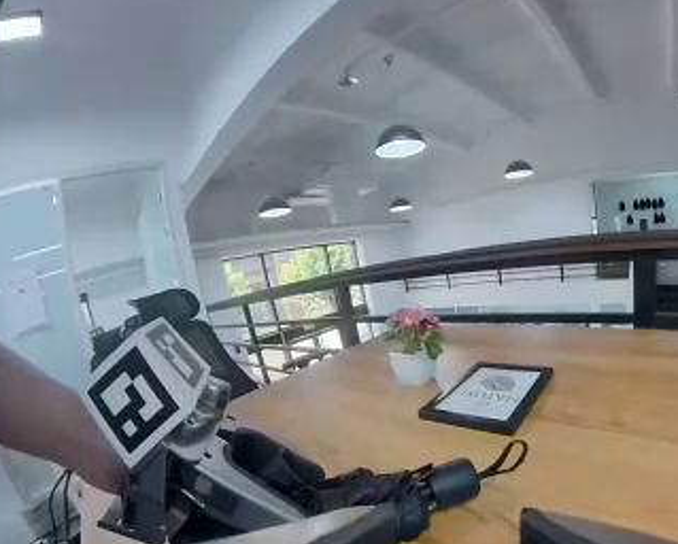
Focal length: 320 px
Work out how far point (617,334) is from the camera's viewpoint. 52 centimeters
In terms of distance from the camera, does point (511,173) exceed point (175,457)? yes
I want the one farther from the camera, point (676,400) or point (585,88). point (585,88)
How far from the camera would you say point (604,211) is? 473 centimeters
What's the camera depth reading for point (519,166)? 510 centimeters
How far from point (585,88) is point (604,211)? 233 centimeters
